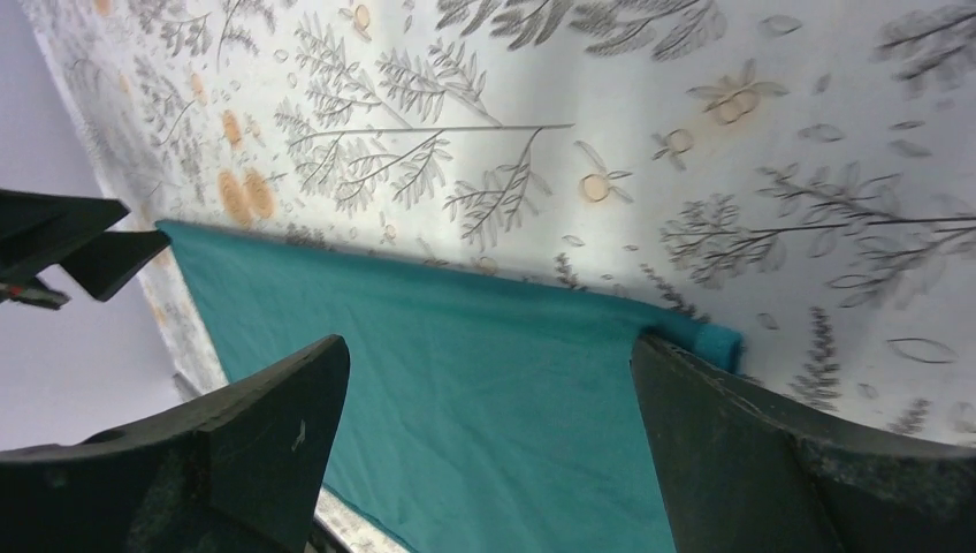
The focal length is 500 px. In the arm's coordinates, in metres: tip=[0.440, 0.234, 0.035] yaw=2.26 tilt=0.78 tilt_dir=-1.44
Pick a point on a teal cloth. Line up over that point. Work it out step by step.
Teal cloth: at (489, 460)
Where the gripper would land: (545, 305)
Error right in the image ≈ -0.029 m
Error up in the image ≈ -0.098 m
Image right, in the arm's axes = (cos(yaw), sin(yaw)) = (cos(2.26), sin(2.26)) = (-0.636, 0.772)
Image up, in the arm's axes = (-sin(yaw), cos(yaw)) = (-0.772, -0.636)
Move = error right · image right + error up · image up = -0.029 · (-0.636, 0.772) + (-0.098) · (-0.772, -0.636) = (0.094, 0.040) m
Target = tip + move = (0.440, 0.234) + (0.094, 0.040) = (0.534, 0.274) m
Distance to move = √(0.094² + 0.040²) = 0.102 m
Lined up to begin with (within 0.02 m)? 0.102 ≥ 0.02, so no
